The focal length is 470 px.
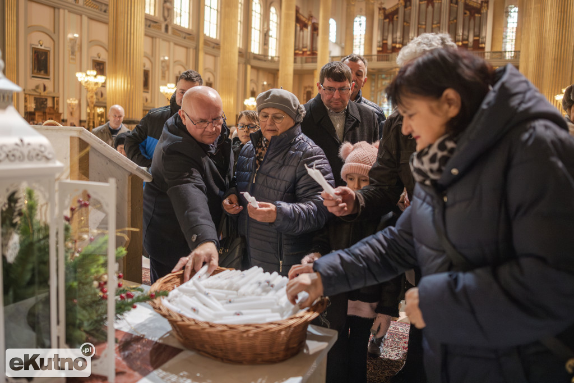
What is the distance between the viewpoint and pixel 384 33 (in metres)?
22.6

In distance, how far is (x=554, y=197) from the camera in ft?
2.99

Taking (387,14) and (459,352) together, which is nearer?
(459,352)

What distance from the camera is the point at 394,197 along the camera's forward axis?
202cm

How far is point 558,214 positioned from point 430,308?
32 cm

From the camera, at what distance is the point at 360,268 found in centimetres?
134

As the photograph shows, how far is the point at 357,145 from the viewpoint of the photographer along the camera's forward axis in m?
2.28

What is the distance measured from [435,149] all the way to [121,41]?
11.1 m

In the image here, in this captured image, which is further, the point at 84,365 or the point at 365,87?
the point at 365,87

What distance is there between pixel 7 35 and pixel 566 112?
11.7 metres

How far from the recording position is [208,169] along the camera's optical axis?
85.5 inches

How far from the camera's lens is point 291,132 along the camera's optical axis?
2.08m

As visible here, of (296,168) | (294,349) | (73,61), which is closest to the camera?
(294,349)

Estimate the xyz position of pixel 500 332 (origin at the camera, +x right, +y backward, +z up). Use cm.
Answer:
(45, -97, -29)

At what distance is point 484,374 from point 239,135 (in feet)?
10.3

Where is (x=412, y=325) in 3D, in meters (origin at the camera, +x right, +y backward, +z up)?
(0.61, -2.28, -0.65)

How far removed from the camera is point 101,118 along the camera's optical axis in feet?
43.9

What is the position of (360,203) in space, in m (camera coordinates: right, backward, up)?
(0.30, -1.88, -0.05)

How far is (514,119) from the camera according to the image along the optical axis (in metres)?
0.96

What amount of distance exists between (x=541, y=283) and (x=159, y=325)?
1.05 metres

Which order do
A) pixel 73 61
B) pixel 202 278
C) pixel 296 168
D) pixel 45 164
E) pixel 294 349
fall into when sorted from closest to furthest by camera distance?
pixel 45 164 → pixel 294 349 → pixel 202 278 → pixel 296 168 → pixel 73 61

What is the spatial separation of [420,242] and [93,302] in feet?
2.72

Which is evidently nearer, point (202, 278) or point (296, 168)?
point (202, 278)
